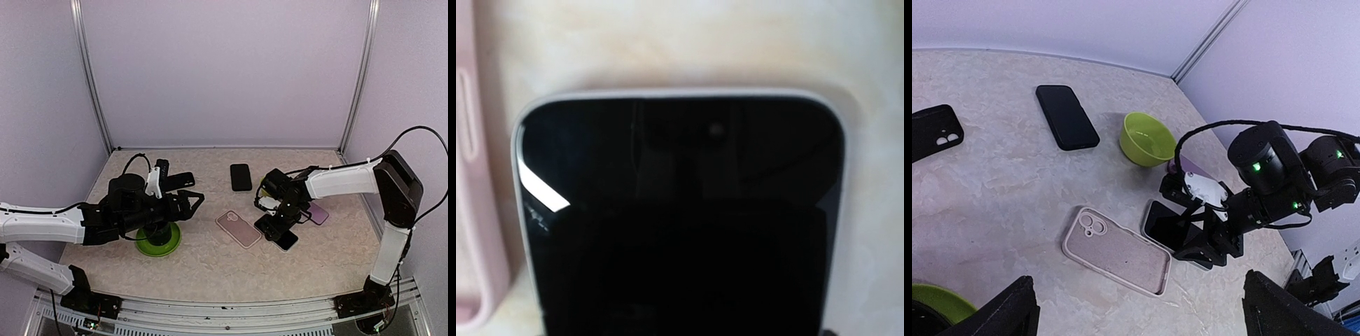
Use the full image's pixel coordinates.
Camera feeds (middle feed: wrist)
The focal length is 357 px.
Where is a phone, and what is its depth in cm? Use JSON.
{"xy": [680, 210], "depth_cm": 7.7}
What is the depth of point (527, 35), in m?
0.073
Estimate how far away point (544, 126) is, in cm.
7.2
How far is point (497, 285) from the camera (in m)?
0.086
